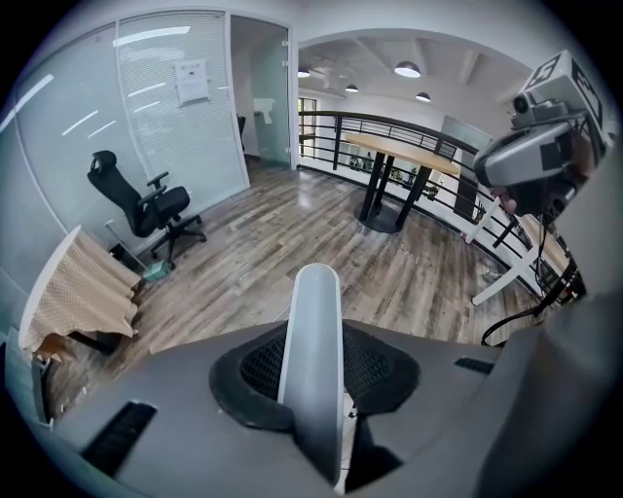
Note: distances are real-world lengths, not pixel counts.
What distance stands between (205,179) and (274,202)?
2.966 feet

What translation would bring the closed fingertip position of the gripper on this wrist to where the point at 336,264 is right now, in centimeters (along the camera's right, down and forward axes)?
(17.0, 6.4, 98.0)

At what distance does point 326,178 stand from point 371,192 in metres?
1.181

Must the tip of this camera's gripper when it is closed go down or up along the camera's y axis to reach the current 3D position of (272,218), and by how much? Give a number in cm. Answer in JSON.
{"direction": "up", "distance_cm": 36.0}

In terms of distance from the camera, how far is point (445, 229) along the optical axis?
1.465 meters

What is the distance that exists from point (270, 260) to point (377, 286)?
31.83 inches

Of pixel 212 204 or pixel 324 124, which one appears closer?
pixel 212 204

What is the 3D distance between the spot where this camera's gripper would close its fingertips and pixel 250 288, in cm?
95.7

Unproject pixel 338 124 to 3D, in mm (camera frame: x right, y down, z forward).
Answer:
(371, -1802, 1738)

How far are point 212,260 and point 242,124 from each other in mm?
2592

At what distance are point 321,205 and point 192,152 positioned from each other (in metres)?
1.577

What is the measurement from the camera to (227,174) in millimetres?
1621

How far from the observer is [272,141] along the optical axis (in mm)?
2257

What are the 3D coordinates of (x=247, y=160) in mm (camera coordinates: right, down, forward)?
(-1506, -2039, 2969)

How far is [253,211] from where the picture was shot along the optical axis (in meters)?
1.539

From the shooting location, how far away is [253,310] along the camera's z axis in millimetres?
839

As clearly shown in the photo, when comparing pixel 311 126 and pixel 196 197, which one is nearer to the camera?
pixel 196 197

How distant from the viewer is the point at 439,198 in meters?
1.627

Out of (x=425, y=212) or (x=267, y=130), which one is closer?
(x=425, y=212)

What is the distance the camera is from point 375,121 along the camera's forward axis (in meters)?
1.447

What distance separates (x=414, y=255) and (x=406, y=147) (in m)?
0.961

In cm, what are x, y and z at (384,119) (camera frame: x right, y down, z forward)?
(88.4, -160.5, 136.5)

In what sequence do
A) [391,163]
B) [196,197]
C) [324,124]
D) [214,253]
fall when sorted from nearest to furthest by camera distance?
[214,253], [391,163], [196,197], [324,124]

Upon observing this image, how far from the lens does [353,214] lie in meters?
1.535

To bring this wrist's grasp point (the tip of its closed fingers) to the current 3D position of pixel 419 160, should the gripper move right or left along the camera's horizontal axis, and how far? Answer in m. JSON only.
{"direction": "right", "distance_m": 0.608}

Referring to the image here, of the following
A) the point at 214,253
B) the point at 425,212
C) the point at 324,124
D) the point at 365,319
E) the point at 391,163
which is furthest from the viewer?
the point at 324,124

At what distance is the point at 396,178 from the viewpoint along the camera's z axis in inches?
73.93
